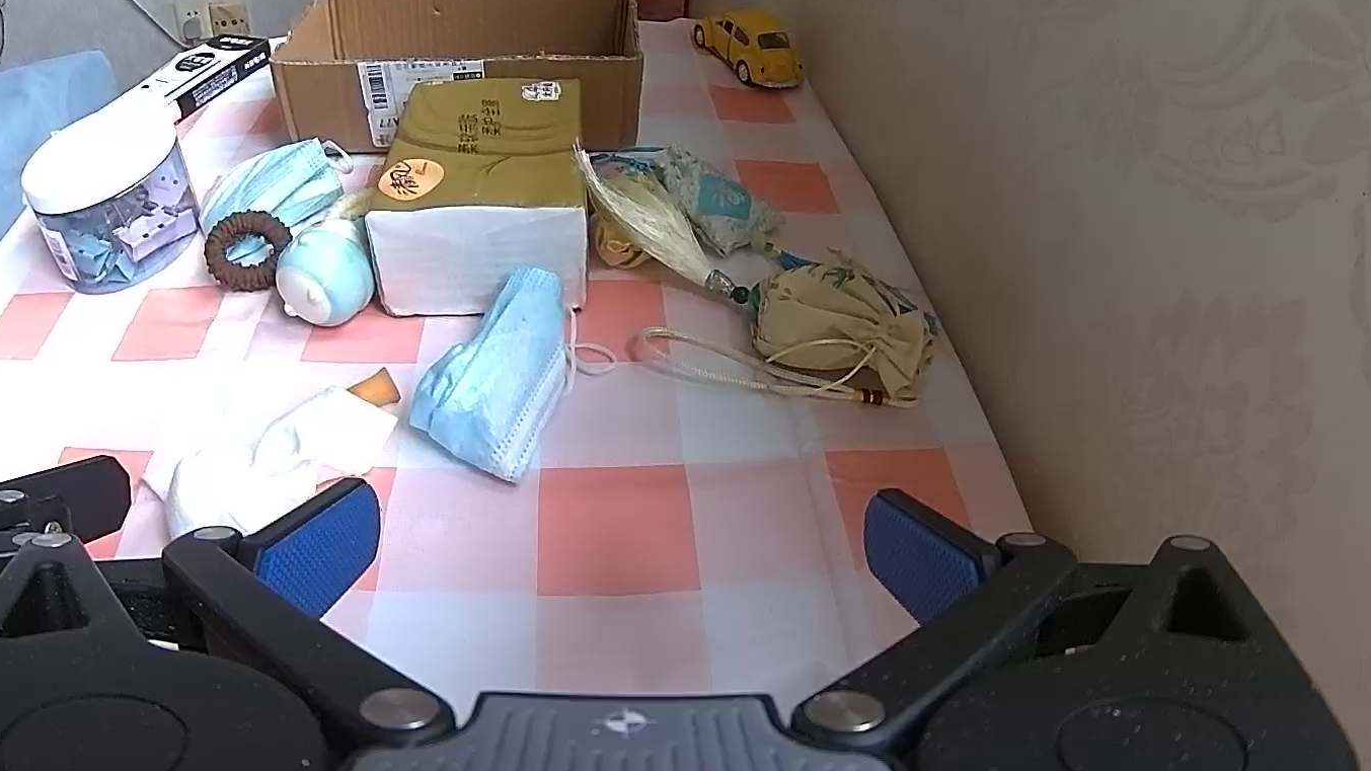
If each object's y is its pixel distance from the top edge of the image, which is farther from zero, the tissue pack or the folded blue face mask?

the folded blue face mask

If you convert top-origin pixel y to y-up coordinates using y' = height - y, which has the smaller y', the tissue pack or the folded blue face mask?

the folded blue face mask

